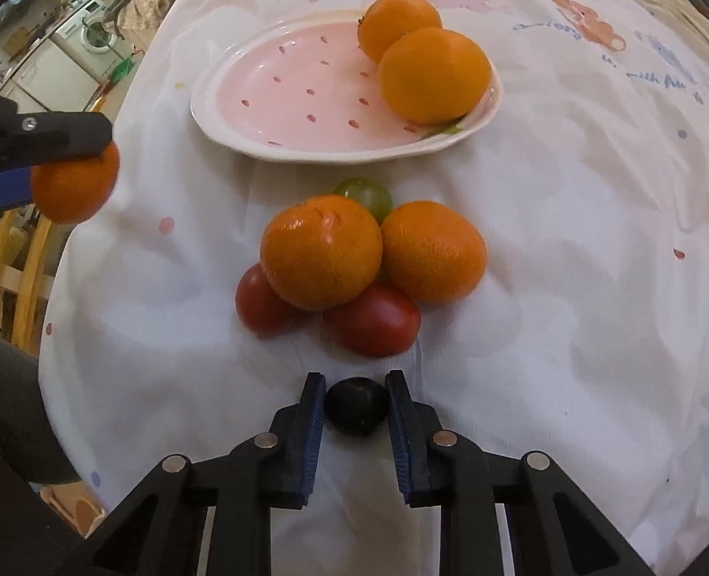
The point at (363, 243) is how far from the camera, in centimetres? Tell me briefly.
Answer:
It's roughly 10.0 cm from the lens.
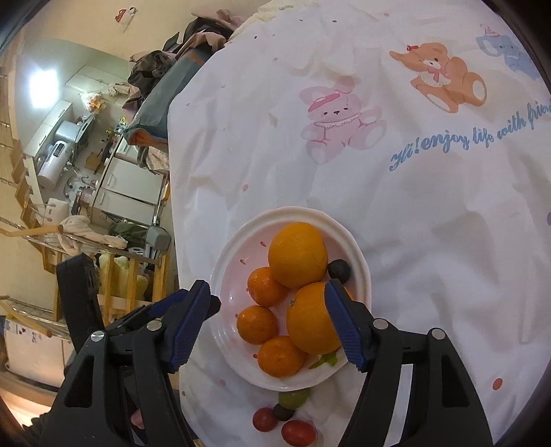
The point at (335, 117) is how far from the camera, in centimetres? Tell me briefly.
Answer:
It's roughly 23.4 cm from the lens.
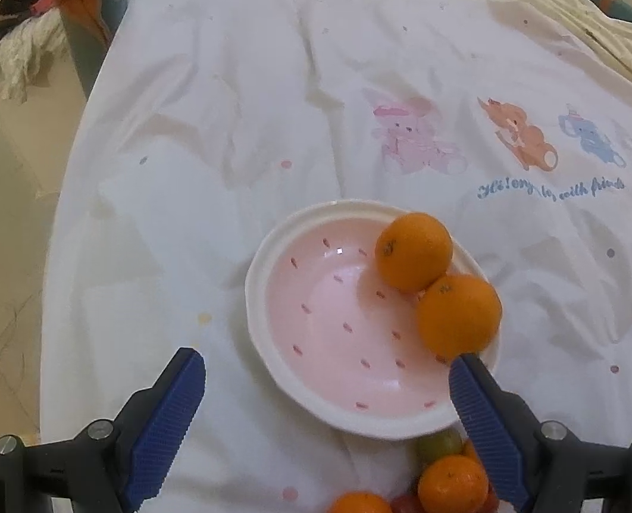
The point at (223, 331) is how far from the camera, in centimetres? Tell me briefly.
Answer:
It's roughly 23.4 cm from the lens.
